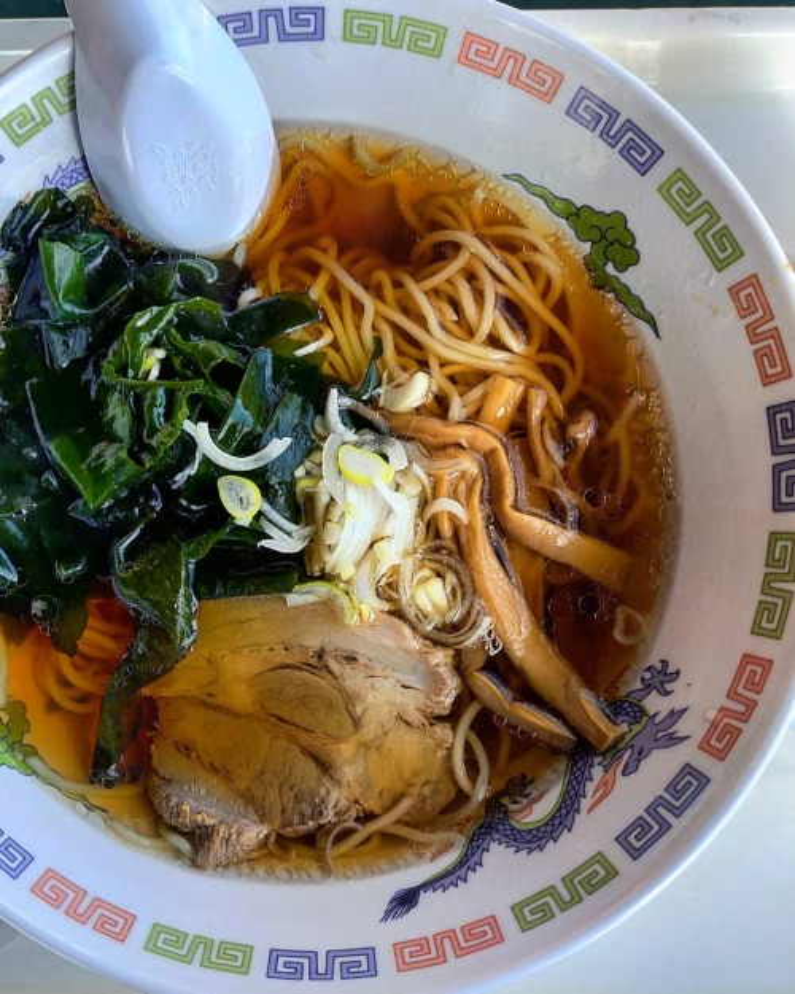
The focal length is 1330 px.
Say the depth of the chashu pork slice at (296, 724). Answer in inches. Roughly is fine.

Approximately 12 in

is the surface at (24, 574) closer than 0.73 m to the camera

Yes

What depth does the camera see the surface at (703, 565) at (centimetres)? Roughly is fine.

Approximately 28 cm

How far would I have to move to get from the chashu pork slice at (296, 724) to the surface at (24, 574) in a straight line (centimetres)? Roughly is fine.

Approximately 7 cm

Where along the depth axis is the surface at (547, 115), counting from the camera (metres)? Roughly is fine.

Approximately 0.28 m

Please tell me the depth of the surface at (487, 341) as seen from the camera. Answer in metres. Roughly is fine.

Approximately 0.31 m

